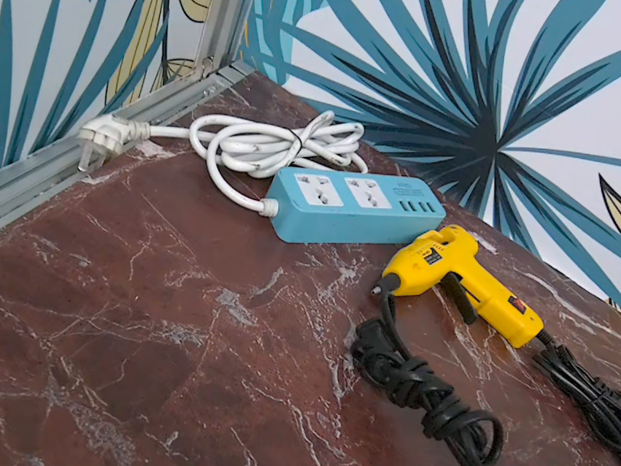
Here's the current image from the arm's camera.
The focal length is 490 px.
To tow the yellow glue gun closer to the centre of the photo, which side of it should the rope be tied to, right or left? left
If you pull the yellow glue gun toward the centre of the photo, on which side of it are you, right or left? left
